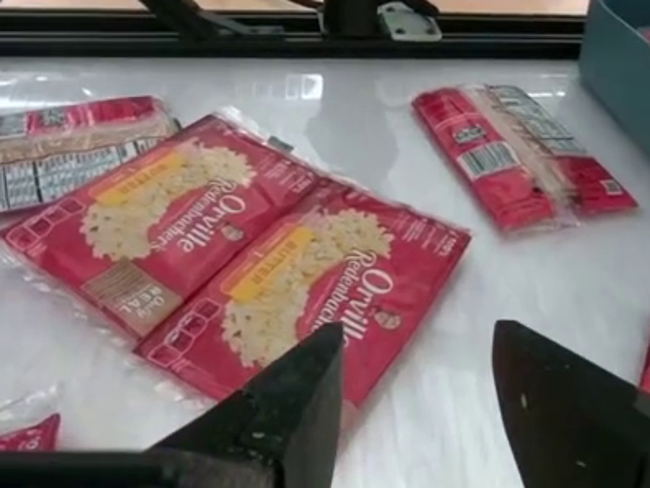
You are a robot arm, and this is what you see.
Figure out whether the spot at pixel [437, 487] or the spot at pixel [626, 405] is nearer the camera. -> the spot at pixel [626, 405]
Figure out whether the spot at pixel [28, 110] or the spot at pixel [466, 71] is nearer the camera. -> the spot at pixel [28, 110]
Figure out whether the spot at pixel [199, 20] or the spot at pixel [470, 303] is nearer the camera. -> the spot at pixel [470, 303]
How far back from the lens is the spot at pixel [17, 9]? -> 50.8 cm
